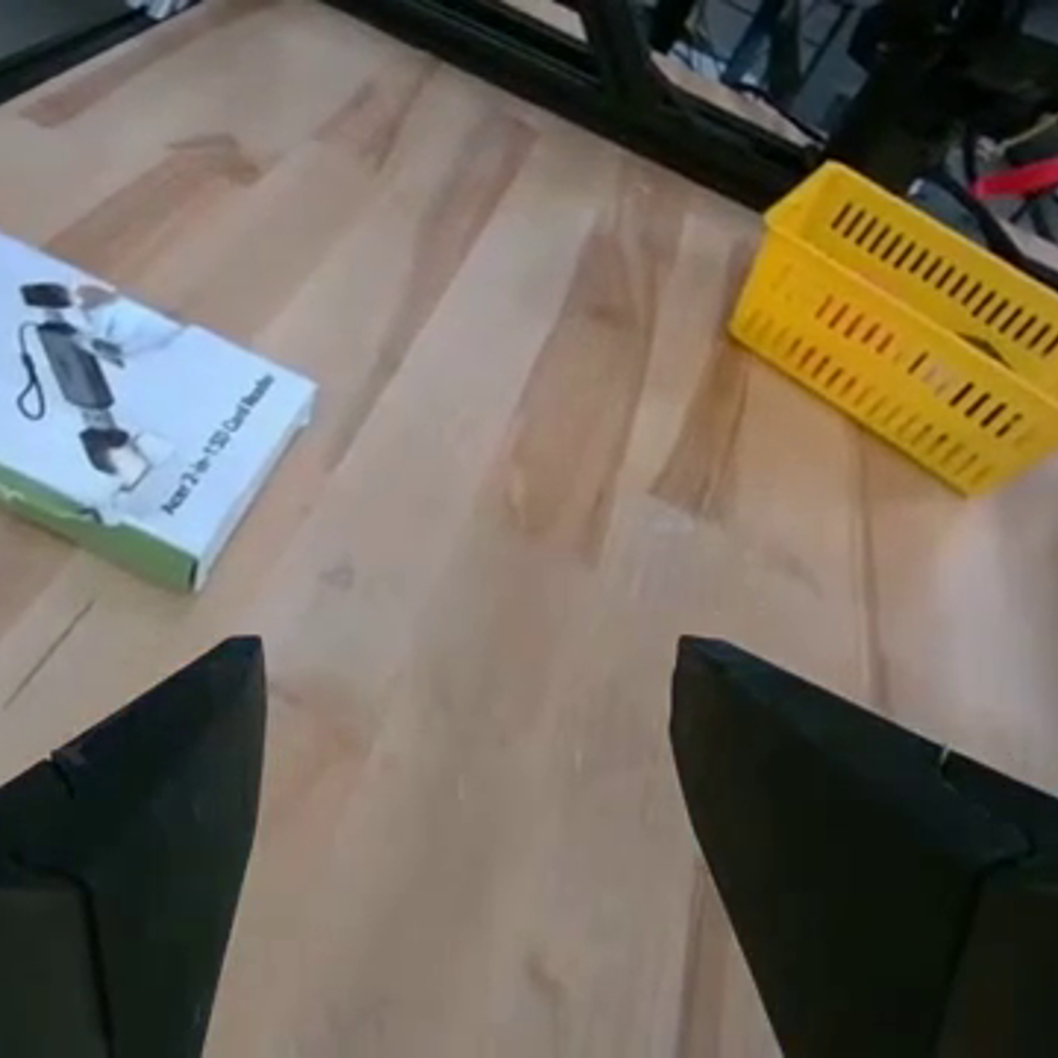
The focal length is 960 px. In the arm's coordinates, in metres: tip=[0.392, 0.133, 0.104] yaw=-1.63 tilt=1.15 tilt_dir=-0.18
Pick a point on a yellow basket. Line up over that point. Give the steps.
Yellow basket: at (941, 348)
Spot straight below the gripper: (301, 1012)
Offset right in the image ~ 0.225 m
Offset up in the image ~ 0.245 m
Image right, in the arm's axes = (cos(yaw), sin(yaw)) = (cos(-1.63), sin(-1.63)) = (-0.059, -0.998)
Image up, in the arm's axes = (-sin(yaw), cos(yaw)) = (0.998, -0.059)
Move = offset right * image right + offset up * image up = 0.225 * (-0.059, -0.998) + 0.245 * (0.998, -0.059) = (0.231, -0.239) m
New position = tip + move = (0.392, 0.133) + (0.231, -0.239) = (0.623, -0.106) m
Distance to move = sqrt(0.231**2 + (-0.239)**2) = 0.332 m
Lined up to begin with (within 0.02 m)? 0.332 >= 0.02, so no
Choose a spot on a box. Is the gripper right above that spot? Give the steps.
Box: at (13, 377)
Spot straight below the gripper: (301, 1012)
Offset right in the image ~ -0.092 m
Offset up in the image ~ 0.141 m
Image right, in the arm's axes = (cos(yaw), sin(yaw)) = (cos(-1.63), sin(-1.63)) = (-0.059, -0.998)
Image up, in the arm's axes = (-sin(yaw), cos(yaw)) = (0.998, -0.059)
Move = offset right * image right + offset up * image up = -0.092 * (-0.059, -0.998) + 0.141 * (0.998, -0.059) = (0.146, 0.083) m
New position = tip + move = (0.392, 0.133) + (0.146, 0.083) = (0.538, 0.216) m
Distance to move = sqrt(0.146**2 + 0.083**2) = 0.168 m
Lined up (within 0.02 m)? 0.168 >= 0.02, so no
